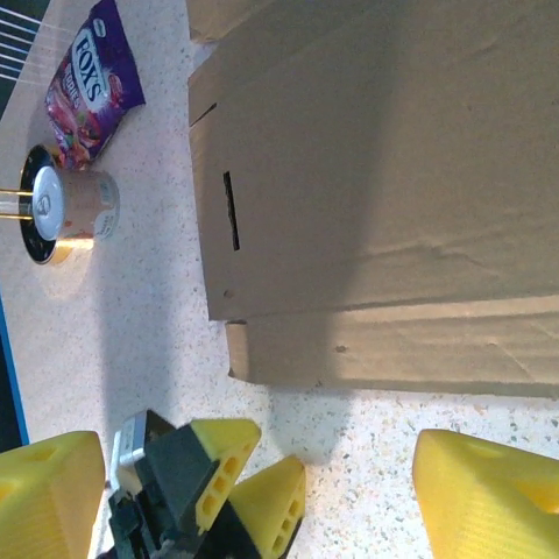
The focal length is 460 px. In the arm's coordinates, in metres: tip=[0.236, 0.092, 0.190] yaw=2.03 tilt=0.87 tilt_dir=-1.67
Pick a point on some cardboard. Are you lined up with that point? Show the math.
Cardboard: at (410, 154)
Spot straight below the gripper: (519, 344)
Error right in the image ≈ -0.055 m
Error up in the image ≈ 0.099 m
Image right, in the arm's axes = (cos(yaw), sin(yaw)) = (cos(2.03), sin(2.03)) = (-0.443, 0.896)
Image up, in the arm's axes = (-sin(yaw), cos(yaw)) = (-0.896, -0.443)
Move = error right · image right + error up · image up = -0.055 · (-0.443, 0.896) + 0.099 · (-0.896, -0.443) = (-0.064, -0.093) m
Goal = tip + move = (0.236, 0.092) + (-0.064, -0.093) = (0.172, -0.001) m
Distance to move = √((-0.064)² + (-0.093)²) = 0.113 m
Lined up (within 0.02 m)? 0.113 ≥ 0.02, so no
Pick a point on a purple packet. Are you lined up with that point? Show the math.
Purple packet: at (94, 86)
Spot straight below the gripper: (519, 344)
Error right in the image ≈ -0.366 m
Error up in the image ≈ 0.216 m
Image right, in the arm's axes = (cos(yaw), sin(yaw)) = (cos(2.03), sin(2.03)) = (-0.443, 0.896)
Image up, in the arm's axes = (-sin(yaw), cos(yaw)) = (-0.896, -0.443)
Move = error right · image right + error up · image up = -0.366 · (-0.443, 0.896) + 0.216 · (-0.896, -0.443) = (-0.031, -0.424) m
Goal = tip + move = (0.236, 0.092) + (-0.031, -0.424) = (0.205, -0.332) m
Distance to move = √((-0.031)² + (-0.424)²) = 0.425 m
Lined up (within 0.02 m)? 0.425 ≥ 0.02, so no
